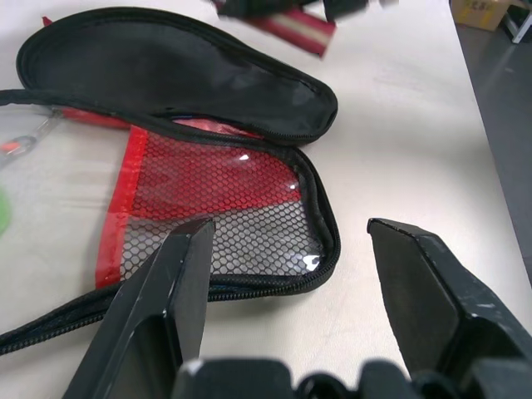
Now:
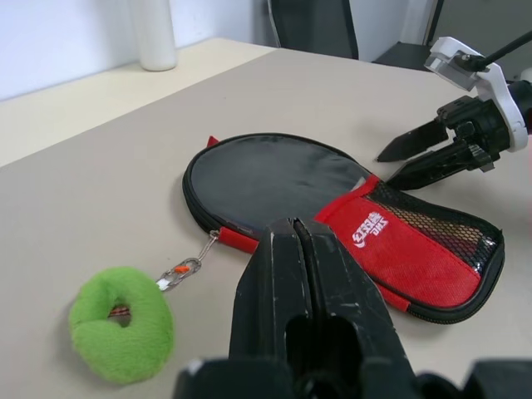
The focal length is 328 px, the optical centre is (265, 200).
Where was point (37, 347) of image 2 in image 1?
out of view
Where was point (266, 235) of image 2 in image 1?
on the gripper
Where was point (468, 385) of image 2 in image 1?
on the gripper
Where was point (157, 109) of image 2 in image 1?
out of view
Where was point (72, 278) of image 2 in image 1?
out of view
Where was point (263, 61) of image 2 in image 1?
out of view
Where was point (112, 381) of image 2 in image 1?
out of view
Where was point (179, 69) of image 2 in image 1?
out of view
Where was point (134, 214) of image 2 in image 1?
out of view
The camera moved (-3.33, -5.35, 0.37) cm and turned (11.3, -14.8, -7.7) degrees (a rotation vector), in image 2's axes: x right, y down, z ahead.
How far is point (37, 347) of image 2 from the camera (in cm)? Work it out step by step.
Same point in image 1: out of view, so can't triangulate
Depth by eye ≈ 20.1 cm
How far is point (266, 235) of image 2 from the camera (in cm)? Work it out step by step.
Same point in image 1: it moves with the camera, so can't triangulate
Depth by eye ≈ 8.0 cm
